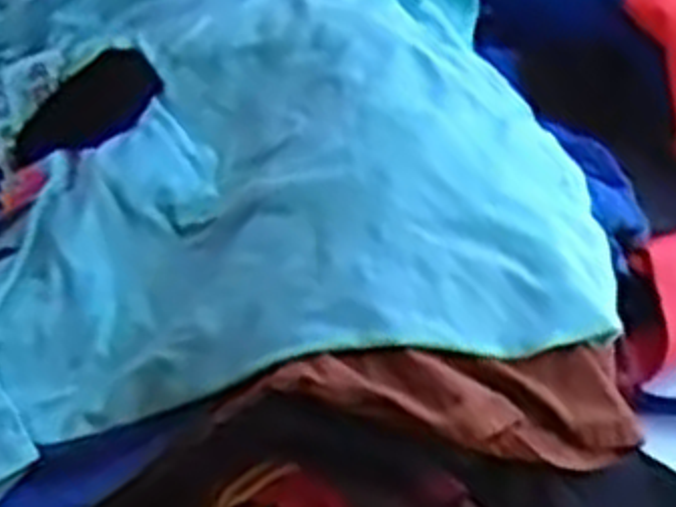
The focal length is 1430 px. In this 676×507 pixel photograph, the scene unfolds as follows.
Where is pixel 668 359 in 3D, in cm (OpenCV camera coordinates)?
(19.2, 6.1, 82.3)

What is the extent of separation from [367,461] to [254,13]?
322mm

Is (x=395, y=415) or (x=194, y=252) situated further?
(x=194, y=252)

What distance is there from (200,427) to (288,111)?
0.645 ft

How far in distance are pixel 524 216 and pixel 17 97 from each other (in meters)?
0.329

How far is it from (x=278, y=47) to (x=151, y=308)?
0.200 metres

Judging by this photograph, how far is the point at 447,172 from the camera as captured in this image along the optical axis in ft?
2.545

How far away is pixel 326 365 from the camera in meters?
0.685

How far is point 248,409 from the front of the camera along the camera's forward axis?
0.706m

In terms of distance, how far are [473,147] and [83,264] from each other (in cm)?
22.8

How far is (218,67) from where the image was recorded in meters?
0.859

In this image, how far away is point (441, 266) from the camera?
0.727 m

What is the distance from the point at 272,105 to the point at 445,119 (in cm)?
10.0

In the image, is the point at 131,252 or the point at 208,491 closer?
the point at 208,491

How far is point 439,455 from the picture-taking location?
68.6 centimetres

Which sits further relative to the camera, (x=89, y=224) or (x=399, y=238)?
(x=89, y=224)

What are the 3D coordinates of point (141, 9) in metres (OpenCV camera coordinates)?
(-0.129, -0.160, 0.943)

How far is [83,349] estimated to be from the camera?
2.498 ft

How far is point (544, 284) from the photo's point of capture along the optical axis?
0.741 metres

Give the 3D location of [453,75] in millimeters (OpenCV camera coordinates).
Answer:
(68, -104, 844)

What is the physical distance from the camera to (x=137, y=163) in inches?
32.78
